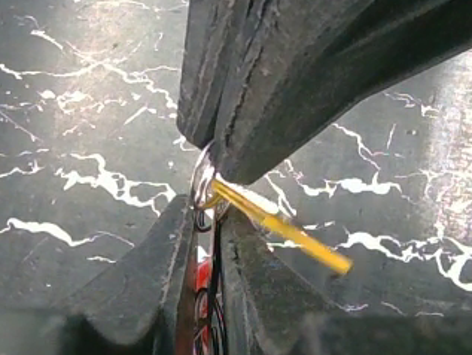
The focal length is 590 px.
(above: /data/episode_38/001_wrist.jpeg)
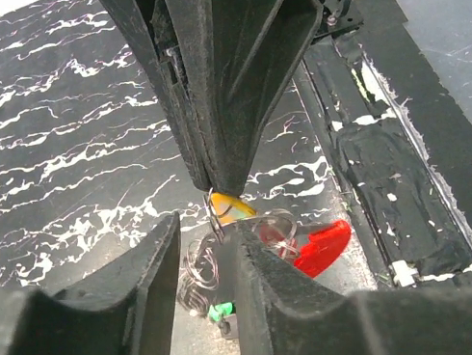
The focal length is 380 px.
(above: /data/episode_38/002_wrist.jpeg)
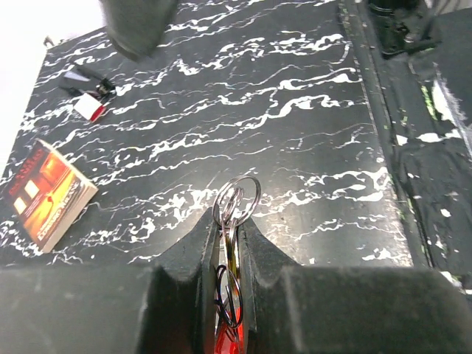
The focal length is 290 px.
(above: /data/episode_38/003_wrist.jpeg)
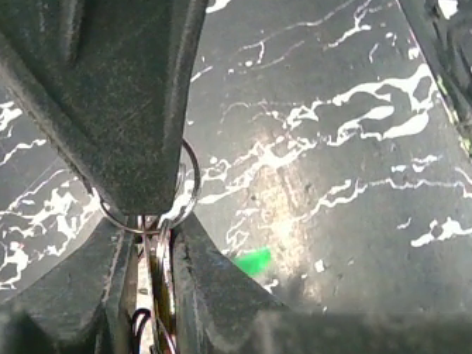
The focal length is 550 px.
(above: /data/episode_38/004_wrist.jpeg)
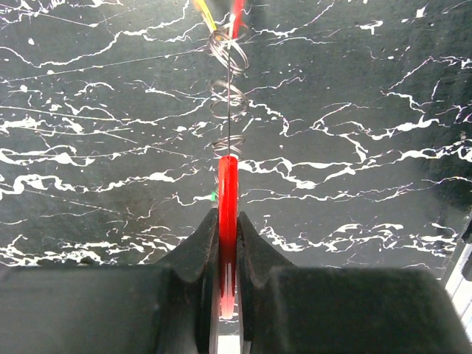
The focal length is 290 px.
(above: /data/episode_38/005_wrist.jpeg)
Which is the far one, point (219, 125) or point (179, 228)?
Point (179, 228).
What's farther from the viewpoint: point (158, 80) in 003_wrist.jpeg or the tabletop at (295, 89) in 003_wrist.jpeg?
Point (158, 80) in 003_wrist.jpeg.
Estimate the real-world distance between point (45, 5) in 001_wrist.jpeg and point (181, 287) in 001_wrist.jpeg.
Around 36.4 cm.
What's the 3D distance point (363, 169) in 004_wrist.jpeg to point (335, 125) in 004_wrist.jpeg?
Around 3.3 cm.
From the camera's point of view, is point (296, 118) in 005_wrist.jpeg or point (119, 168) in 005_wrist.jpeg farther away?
Point (119, 168) in 005_wrist.jpeg.
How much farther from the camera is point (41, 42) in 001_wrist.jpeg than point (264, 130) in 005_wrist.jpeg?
11.9 cm.
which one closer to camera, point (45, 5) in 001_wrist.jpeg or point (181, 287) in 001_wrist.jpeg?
Point (181, 287) in 001_wrist.jpeg.
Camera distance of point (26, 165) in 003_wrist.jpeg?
Around 55.1 cm.
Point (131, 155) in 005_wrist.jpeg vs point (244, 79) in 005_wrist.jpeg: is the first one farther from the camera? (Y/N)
Y.
